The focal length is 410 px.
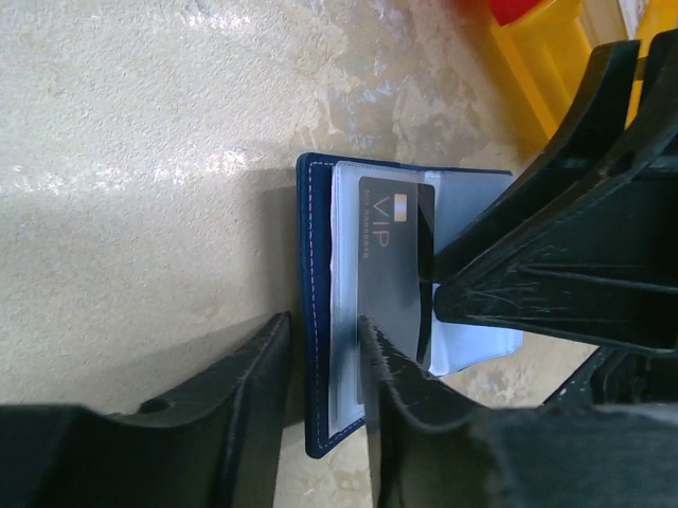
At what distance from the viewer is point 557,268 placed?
14.3 cm

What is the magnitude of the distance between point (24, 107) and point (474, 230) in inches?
6.32

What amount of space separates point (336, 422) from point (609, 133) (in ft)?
0.515

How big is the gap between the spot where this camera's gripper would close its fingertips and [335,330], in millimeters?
5

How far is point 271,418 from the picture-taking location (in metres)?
0.109

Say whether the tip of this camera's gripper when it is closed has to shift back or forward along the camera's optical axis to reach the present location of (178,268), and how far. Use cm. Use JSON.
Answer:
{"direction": "back", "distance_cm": 2.0}

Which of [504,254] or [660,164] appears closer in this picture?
[660,164]

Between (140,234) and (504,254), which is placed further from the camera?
(504,254)

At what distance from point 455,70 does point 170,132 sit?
14.8 cm

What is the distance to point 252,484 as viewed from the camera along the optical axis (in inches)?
3.41

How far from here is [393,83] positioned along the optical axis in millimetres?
182

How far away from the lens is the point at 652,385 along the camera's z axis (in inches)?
14.01

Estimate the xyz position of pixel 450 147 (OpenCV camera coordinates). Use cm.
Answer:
(5.3, -5.6, 20.9)

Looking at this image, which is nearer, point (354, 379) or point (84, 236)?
point (84, 236)

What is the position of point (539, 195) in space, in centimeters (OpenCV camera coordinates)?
(8.2, -2.6, 17.3)

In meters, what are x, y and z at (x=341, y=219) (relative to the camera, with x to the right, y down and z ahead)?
(-0.001, -0.013, 0.144)

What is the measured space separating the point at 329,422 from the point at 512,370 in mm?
153

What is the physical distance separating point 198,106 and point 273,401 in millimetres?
93

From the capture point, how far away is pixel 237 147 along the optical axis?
138 mm

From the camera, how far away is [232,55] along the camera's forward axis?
13.6 cm

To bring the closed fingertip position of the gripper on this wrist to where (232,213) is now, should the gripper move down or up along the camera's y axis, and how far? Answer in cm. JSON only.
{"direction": "up", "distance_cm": 3.9}

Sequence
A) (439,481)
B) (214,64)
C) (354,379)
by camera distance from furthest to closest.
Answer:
(354,379), (214,64), (439,481)

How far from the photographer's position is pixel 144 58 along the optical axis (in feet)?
0.391

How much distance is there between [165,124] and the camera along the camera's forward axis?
0.124 m

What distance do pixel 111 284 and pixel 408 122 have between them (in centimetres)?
13.8

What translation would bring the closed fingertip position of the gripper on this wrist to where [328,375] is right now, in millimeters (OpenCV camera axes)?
(2, 17, -2)

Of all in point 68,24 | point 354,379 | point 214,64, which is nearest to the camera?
point 68,24
